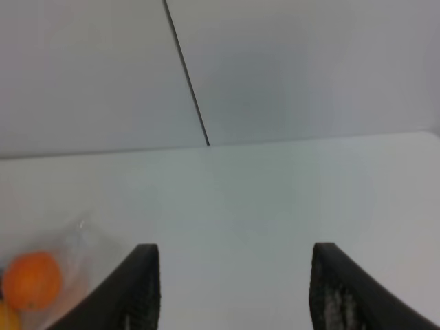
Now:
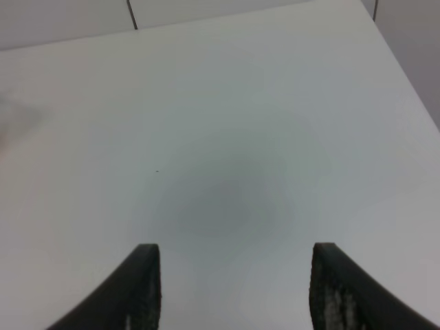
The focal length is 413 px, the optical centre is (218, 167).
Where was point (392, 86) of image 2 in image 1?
out of view
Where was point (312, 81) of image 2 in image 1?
[384, 262]
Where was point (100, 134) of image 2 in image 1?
[175, 292]
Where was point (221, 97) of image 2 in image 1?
[291, 266]
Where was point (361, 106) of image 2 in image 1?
[431, 309]
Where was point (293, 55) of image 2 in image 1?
[366, 219]
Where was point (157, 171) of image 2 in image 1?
out of view
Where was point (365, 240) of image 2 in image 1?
out of view
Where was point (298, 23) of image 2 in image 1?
[374, 172]
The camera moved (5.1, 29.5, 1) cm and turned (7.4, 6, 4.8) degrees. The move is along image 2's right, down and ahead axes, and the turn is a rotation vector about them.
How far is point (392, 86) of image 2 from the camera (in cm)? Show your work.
Match in image 1: out of view, so can't triangulate
Estimated depth ≈ 51.9 cm
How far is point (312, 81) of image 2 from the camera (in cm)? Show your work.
Match in image 1: (384, 262)
Lens distortion: small
Corrected for the turn = (384, 262) rotated by (-7.4, -6, -4.8) degrees = (350, 303)
Disparity in y = 303 − 81 = 222 px
Pixels from centre = 303 − 167 = 136 px
Depth = (focal length × move down − pixels from centre × move ahead) / disparity = (413 × 29.5 − 136 × 1) / 222 = (12183.5 − 136) / 222 = 12047.5 / 222 = 54.3 cm
